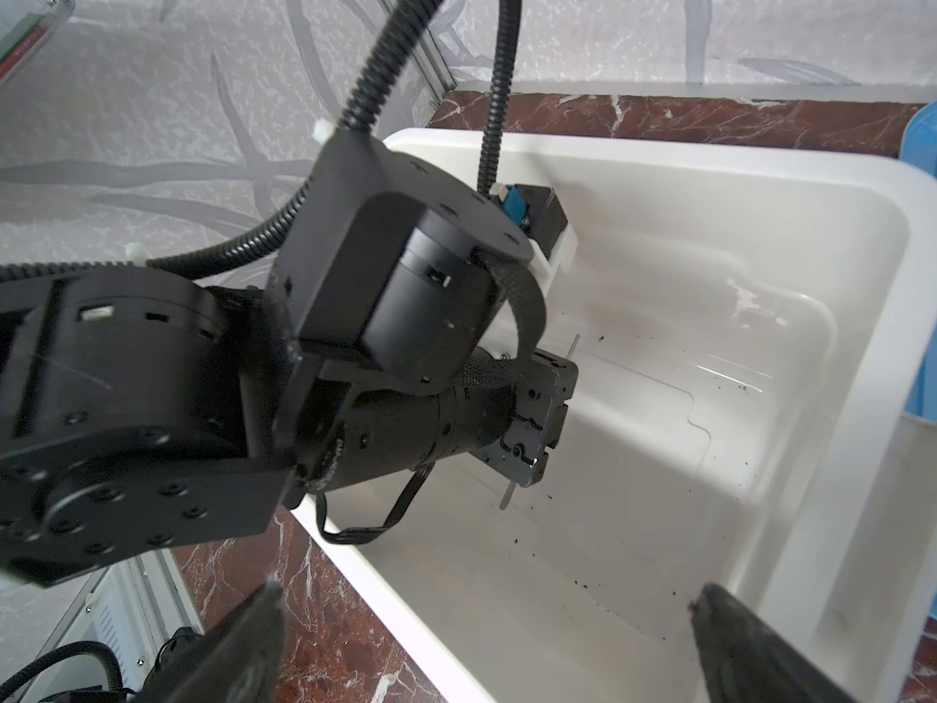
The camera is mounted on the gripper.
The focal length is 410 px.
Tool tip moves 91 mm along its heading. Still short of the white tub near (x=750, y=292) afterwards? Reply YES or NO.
YES
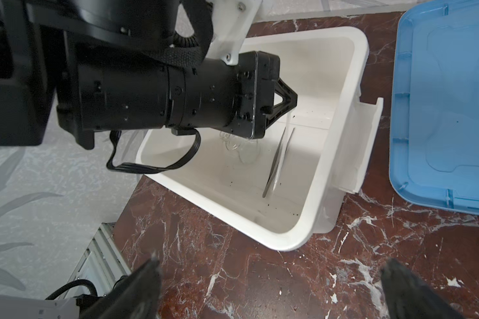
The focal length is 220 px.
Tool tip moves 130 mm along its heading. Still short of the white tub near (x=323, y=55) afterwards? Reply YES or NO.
YES
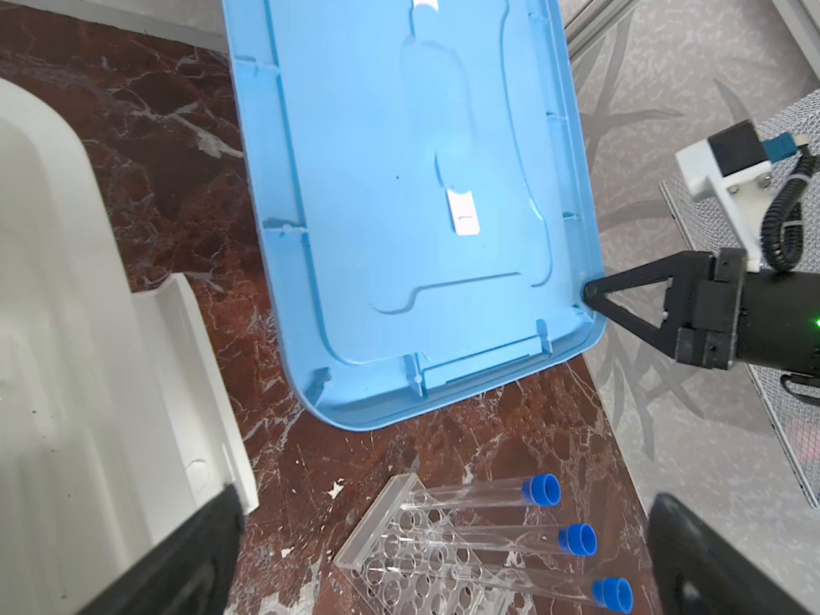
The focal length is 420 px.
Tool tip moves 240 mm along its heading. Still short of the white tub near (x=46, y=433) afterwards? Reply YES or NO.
NO
